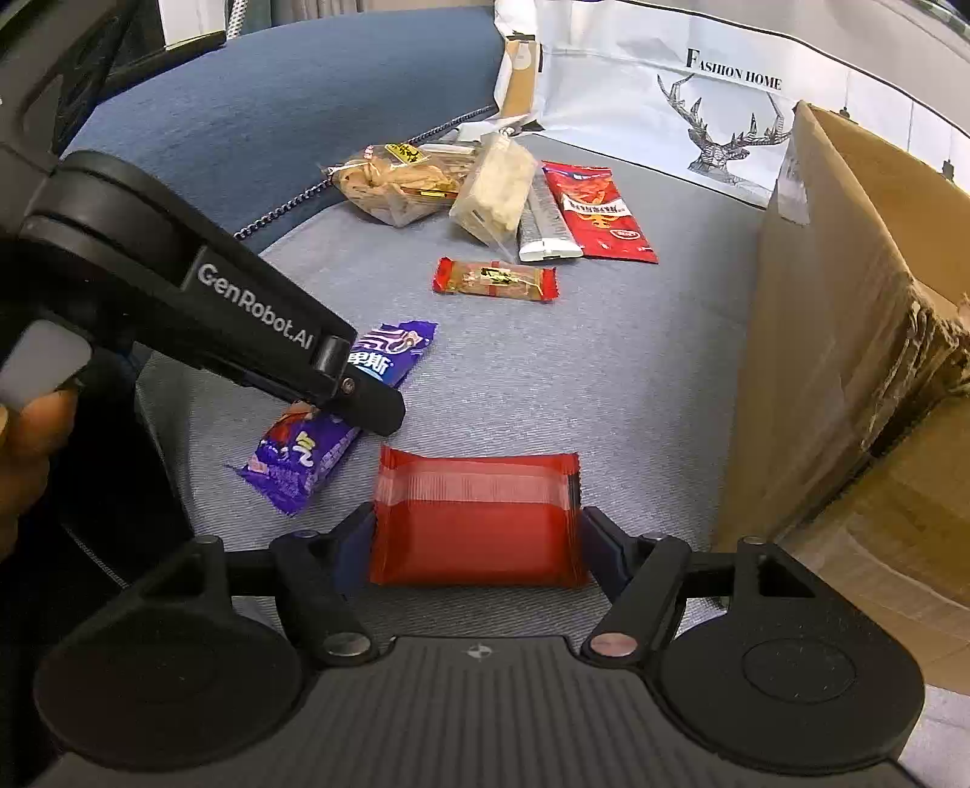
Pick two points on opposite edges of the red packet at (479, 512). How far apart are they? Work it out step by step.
True size ≈ 4.0 cm
Opposite edges: (477, 584), (482, 458)
Size in the image = √((482 − 477)² + (584 − 458)²) = 126 px
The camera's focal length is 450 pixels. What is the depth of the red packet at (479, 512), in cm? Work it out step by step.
Depth = focal length × true size / size in the image = 450 × 4.0 / 126 = 14.3 cm
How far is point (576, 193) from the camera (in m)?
0.329
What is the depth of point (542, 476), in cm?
14.5
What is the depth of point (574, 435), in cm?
19.3
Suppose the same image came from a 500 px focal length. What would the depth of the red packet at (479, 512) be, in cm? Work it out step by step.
Depth = focal length × true size / size in the image = 500 × 4.0 / 126 = 15.9 cm
